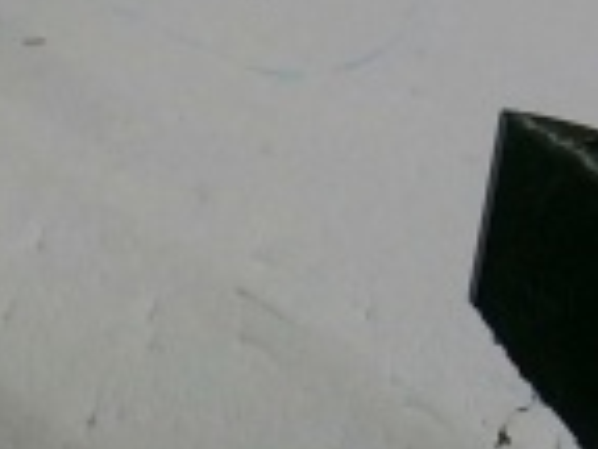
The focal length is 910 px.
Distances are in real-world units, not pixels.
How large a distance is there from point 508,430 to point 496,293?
0.068 m

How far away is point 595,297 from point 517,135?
2.3 cm

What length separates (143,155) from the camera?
0.677 feet

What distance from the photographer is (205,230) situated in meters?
0.197

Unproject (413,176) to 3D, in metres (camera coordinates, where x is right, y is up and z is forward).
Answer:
(0.025, 0.011, 0.222)

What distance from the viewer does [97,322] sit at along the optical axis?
0.573 ft

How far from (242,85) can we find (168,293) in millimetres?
69

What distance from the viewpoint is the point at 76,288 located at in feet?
0.586

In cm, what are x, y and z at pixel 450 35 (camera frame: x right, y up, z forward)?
(4.0, 5.2, 26.3)

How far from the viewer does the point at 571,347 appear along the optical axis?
105 mm

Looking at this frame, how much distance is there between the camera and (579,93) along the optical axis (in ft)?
0.842

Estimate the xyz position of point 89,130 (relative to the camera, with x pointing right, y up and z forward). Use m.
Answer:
(-0.049, 0.022, 0.208)

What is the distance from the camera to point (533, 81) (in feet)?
0.841

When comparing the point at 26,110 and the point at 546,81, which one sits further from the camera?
the point at 546,81

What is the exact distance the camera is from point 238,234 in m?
0.198

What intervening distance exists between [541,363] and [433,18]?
17.4 cm

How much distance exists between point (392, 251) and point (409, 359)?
2.7 centimetres

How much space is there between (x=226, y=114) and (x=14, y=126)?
0.052 m

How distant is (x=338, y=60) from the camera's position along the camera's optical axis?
0.805ft
